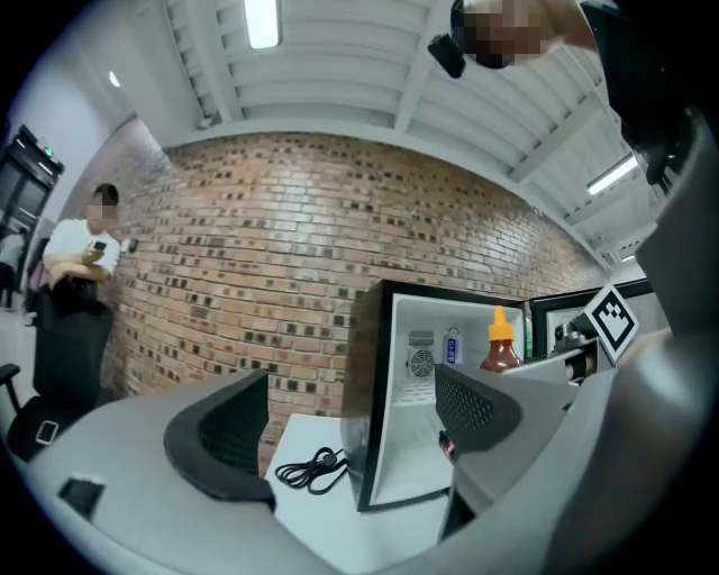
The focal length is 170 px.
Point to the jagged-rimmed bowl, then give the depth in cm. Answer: I don't see the jagged-rimmed bowl anywhere in the frame.
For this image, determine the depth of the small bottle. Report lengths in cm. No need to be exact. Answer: 16 cm
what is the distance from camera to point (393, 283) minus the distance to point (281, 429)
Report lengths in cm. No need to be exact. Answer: -30 cm
